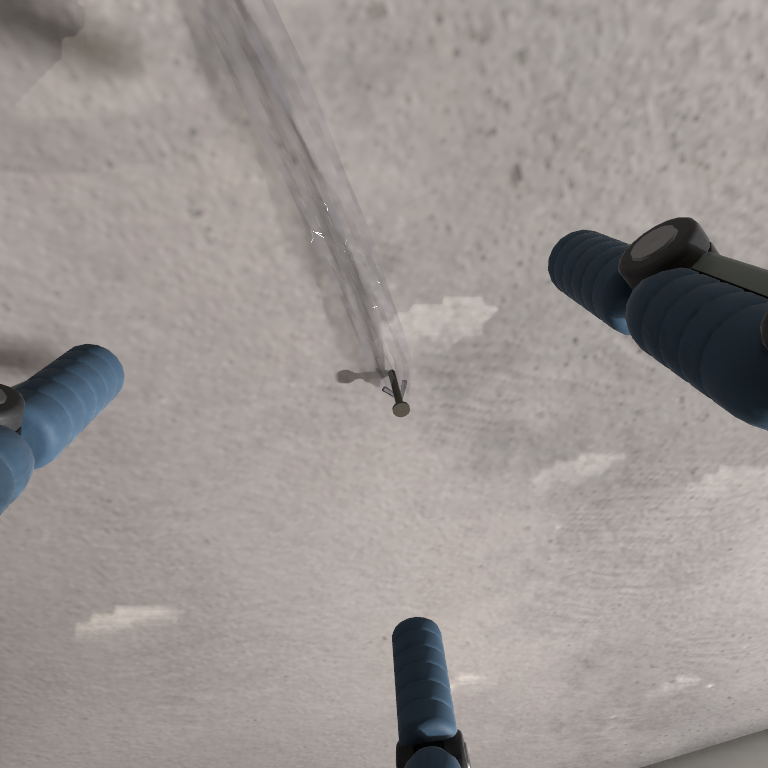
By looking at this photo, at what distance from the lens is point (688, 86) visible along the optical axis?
26.5 cm

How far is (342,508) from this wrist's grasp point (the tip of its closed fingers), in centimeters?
22.9

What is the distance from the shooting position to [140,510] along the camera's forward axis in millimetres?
366

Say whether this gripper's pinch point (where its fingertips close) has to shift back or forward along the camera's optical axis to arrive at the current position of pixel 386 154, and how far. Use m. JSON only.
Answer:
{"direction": "forward", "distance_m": 0.100}

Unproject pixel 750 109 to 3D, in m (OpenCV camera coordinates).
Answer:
(0.166, -0.125, 0.274)

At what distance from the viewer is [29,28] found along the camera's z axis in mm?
226

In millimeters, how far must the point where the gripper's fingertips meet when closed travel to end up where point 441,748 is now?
81

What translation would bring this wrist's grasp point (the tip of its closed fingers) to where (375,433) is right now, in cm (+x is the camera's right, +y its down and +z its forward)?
(0.0, 1.4, 18.8)

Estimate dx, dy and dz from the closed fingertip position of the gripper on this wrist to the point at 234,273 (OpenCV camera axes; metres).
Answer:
(-0.066, -0.068, 0.123)

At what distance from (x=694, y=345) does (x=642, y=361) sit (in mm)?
283

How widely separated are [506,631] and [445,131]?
385mm

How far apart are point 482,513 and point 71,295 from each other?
0.275 meters

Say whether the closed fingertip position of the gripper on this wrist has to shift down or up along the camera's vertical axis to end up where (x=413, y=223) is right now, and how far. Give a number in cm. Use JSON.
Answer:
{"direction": "up", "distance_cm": 9.1}

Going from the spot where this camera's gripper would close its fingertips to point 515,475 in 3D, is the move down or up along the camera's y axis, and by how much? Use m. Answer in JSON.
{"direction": "down", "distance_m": 0.043}

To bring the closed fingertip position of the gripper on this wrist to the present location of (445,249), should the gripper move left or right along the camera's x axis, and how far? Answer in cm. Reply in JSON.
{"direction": "right", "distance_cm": 3.5}

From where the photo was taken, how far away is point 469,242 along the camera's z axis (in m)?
0.294

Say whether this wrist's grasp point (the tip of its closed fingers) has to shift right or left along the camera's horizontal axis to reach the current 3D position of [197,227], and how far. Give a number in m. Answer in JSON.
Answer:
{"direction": "left", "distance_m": 0.079}

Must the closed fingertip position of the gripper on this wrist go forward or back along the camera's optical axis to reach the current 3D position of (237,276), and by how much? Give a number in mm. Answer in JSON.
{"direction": "forward", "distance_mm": 124}

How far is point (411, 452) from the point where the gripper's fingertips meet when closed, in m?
0.202

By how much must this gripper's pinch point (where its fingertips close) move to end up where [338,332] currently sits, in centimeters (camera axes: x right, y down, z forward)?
(-1.8, -4.2, 14.7)
